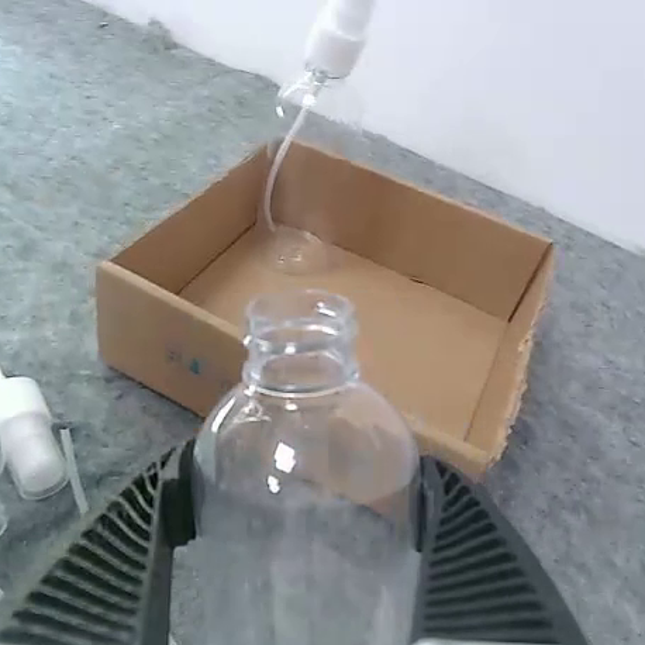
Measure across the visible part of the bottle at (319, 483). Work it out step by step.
Physical size ~ 4.2 cm
Edge pixels: (193, 483), (418, 483)
Apparent size = 418 - 193 = 225 px
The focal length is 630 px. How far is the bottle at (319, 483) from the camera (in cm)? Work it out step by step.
Depth = focal length * physical size / apparent size = 630 * 4.2 / 225 = 11.8 cm
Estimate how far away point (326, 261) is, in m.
0.428
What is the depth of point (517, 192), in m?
0.558
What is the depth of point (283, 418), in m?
0.114
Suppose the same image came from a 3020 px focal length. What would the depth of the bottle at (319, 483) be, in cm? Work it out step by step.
Depth = focal length * physical size / apparent size = 3020 * 4.2 / 225 = 56.4 cm
